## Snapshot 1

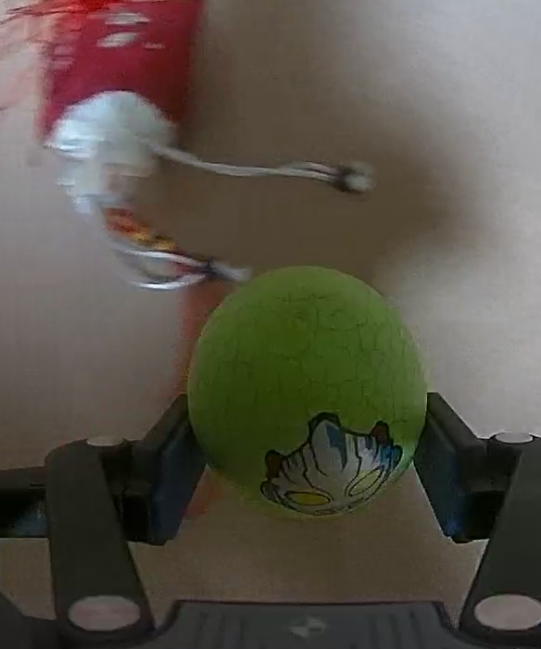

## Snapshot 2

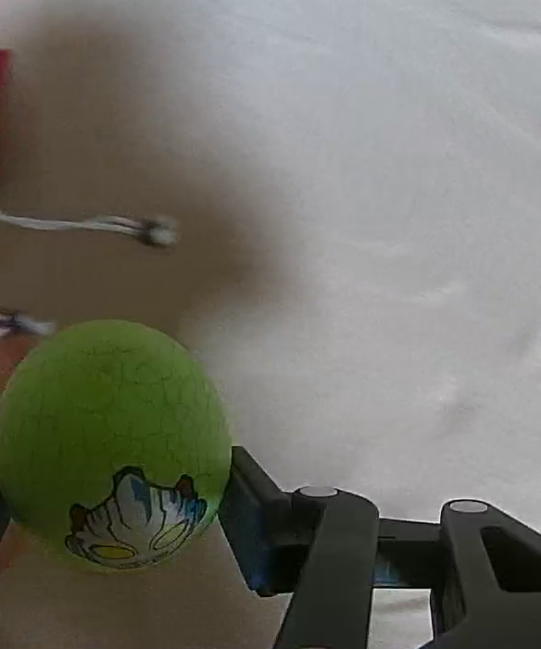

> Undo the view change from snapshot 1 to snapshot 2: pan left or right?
left
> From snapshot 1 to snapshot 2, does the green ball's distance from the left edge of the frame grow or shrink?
shrink
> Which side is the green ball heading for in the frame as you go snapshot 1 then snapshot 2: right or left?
left
